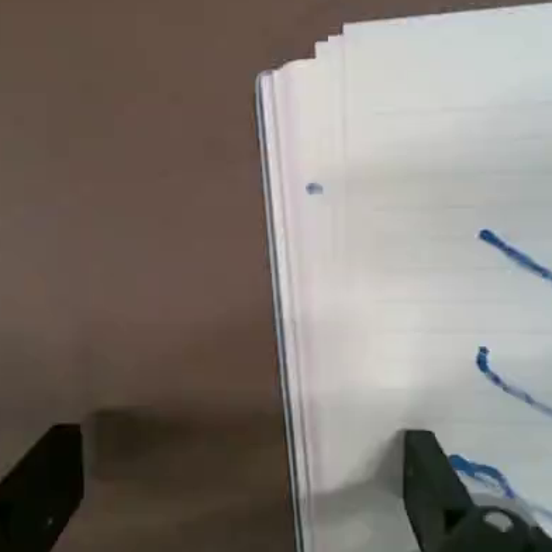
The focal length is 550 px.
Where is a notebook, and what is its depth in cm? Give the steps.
Location: (494, 179)
Opposite edges: (489, 10), (491, 494)
Size in the image = sqrt((491 - 489)^2 + (494 - 10)^2) = 484 px
True size: about 12.3 cm
Depth = focal length * true size / size in the image = 550 * 12.3 / 484 = 14.0 cm
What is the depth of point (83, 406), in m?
0.155
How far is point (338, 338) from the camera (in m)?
0.143
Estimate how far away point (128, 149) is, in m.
0.151
